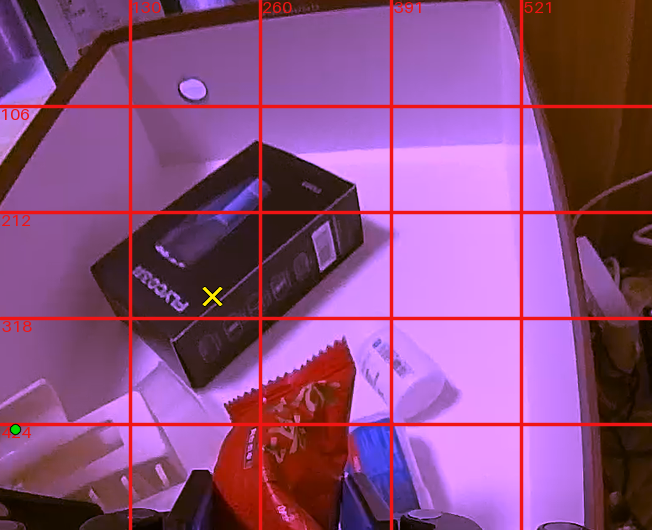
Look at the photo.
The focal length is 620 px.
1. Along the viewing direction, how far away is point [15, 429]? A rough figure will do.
Roughly 183 mm
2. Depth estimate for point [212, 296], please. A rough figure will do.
Roughly 283 mm
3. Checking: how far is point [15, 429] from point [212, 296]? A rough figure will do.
Roughly 118 mm
